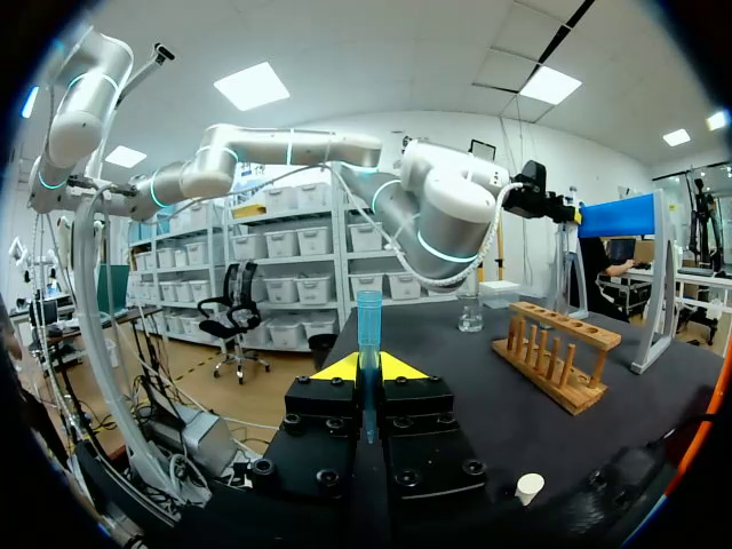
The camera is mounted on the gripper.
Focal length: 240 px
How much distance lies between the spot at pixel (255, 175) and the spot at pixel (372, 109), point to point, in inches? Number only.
63.1
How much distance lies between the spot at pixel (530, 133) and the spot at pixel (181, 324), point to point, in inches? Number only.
200.9
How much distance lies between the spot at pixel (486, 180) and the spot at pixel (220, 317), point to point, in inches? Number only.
81.6
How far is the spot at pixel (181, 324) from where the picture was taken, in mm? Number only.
2251
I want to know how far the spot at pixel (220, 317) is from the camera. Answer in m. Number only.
1.714
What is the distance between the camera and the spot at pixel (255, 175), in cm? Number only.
256.2
